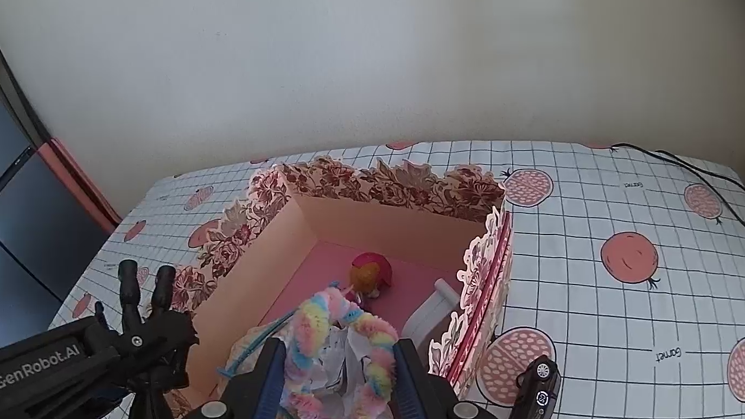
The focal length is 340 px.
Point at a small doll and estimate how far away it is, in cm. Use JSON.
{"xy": [370, 275], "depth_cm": 29.0}
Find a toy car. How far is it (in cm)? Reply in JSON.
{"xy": [540, 392], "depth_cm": 17.8}
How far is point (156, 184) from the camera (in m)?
0.827
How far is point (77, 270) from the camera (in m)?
1.302
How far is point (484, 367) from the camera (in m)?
0.235
